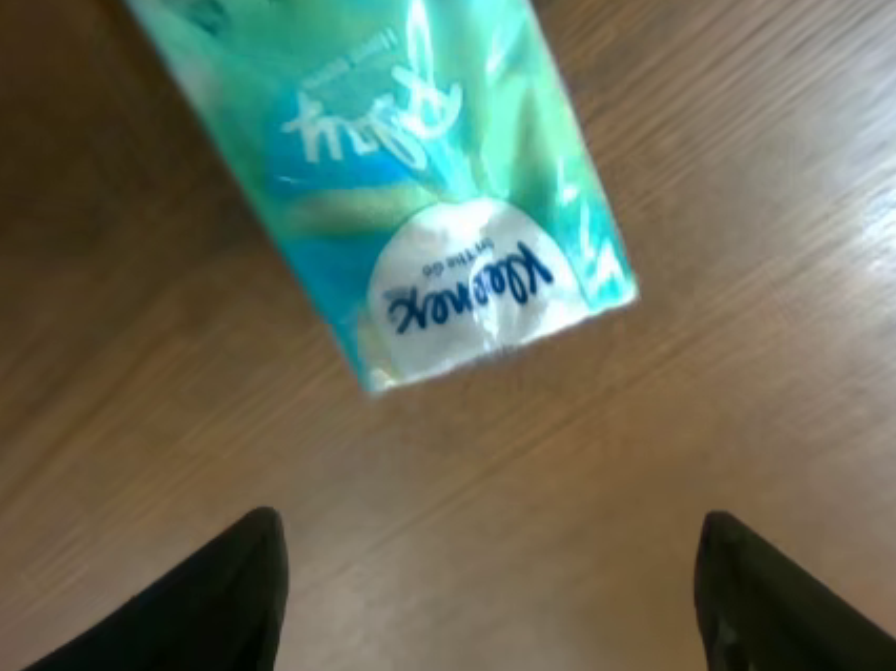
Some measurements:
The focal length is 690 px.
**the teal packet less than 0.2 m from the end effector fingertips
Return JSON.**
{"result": true}

